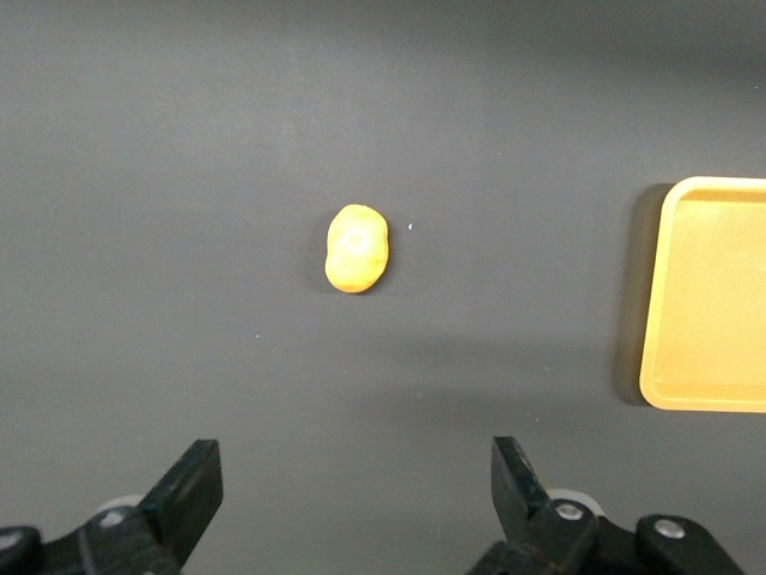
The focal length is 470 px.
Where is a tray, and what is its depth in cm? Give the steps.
Position in the image: (703, 362)
Edge pixels: (703, 177), (703, 409)
Apparent size = 409 - 177 = 232 px
Real size ~ 26.3 cm
Distance from the camera = focal length * real size / apparent size = 470 * 26.3 / 232 = 53.3 cm
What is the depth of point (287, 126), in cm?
50.7
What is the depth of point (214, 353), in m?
0.548
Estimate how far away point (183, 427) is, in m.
0.563
